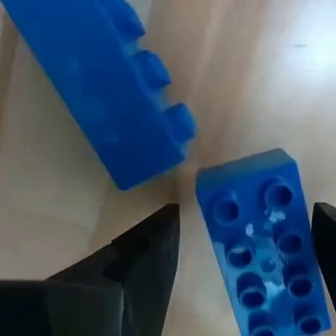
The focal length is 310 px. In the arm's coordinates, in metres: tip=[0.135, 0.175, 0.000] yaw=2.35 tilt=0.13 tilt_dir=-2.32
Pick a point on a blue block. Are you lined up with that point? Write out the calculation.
Blue block: at (263, 241)
Where the gripper would land: (244, 217)
Gap right in the picture ≈ 0.005 m
Gap up in the picture ≈ -0.004 m
Picture right, in the arm's axes = (cos(yaw), sin(yaw)) = (cos(2.35), sin(2.35)) = (-0.703, 0.711)
Picture up, in the arm's axes = (-sin(yaw), cos(yaw)) = (-0.711, -0.703)
Move = gap right × picture right + gap up × picture up = 0.005 × (-0.703, 0.711) + (-0.004) × (-0.711, -0.703) = (-0.001, 0.006) m
Target = tip + move = (0.135, 0.175) + (-0.001, 0.006) = (0.134, 0.181) m
Distance to move = √((-0.001)² + 0.006²) = 0.006 m
Lined up (within 0.02 m)? 0.006 < 0.02, so yes
